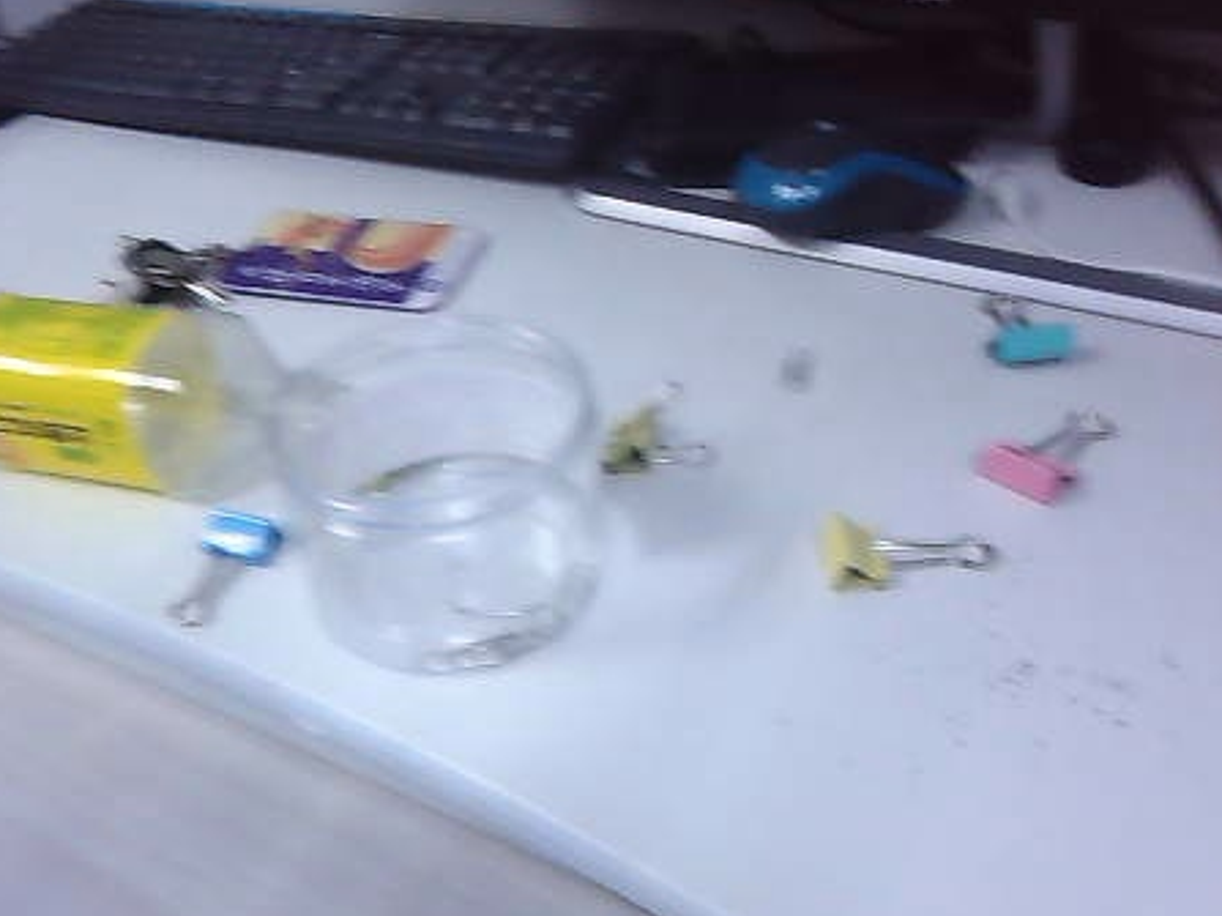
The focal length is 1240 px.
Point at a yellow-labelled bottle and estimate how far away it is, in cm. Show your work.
Location: (69, 386)
Endpoints: (96, 486), (116, 301)
Size in pixels = √((116 - 96)² + (486 - 301)²) = 186 px
Real size ≈ 6.8 cm
Distance from the camera = focal length × real size / size in pixels = 1240 × 6.8 / 186 = 45.3 cm
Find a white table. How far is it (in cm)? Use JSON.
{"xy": [1078, 870], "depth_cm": 30.5}
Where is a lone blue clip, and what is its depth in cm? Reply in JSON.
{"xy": [236, 540], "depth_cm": 43.2}
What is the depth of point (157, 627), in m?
0.417
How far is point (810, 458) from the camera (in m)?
0.430
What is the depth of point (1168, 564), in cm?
37.1
